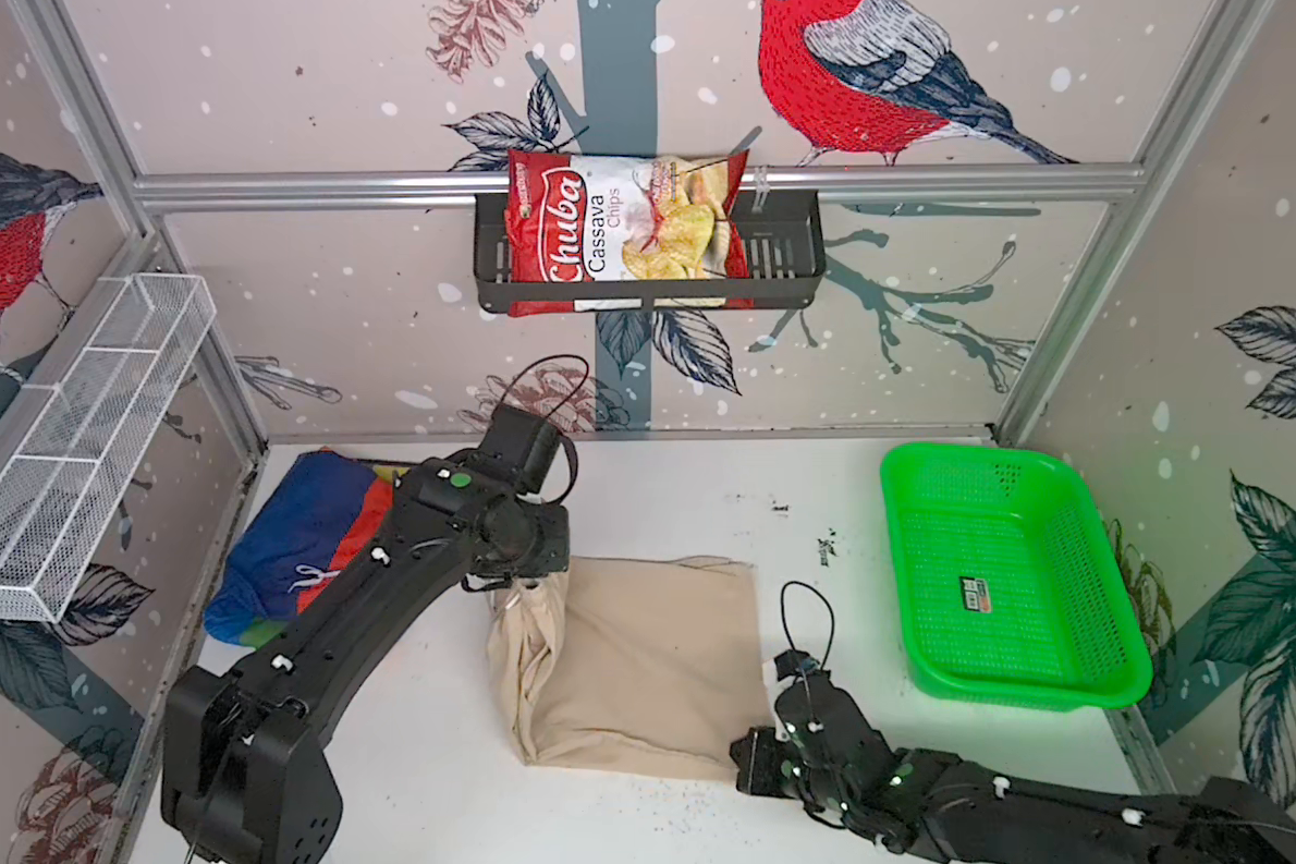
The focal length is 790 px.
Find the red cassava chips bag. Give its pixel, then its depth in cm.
(686, 236), 90.9 cm
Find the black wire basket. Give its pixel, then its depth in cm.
(787, 269), 97.2 cm
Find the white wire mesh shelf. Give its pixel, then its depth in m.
(133, 340), 0.922 m
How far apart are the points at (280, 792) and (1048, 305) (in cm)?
114.6
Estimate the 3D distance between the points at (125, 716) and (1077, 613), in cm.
118.0
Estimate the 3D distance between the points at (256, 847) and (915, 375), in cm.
111.4
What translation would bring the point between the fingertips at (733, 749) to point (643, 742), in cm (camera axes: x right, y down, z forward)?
-10.1, -0.6, 0.5
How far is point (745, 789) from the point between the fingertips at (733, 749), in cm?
11.0
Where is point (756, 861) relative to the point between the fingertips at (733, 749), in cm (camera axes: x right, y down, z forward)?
1.6, 10.4, -4.8
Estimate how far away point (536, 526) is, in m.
0.74
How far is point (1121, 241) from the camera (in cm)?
100.4
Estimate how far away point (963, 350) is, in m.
1.19
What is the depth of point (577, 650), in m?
1.00
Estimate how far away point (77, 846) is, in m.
0.86
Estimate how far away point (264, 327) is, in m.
1.14
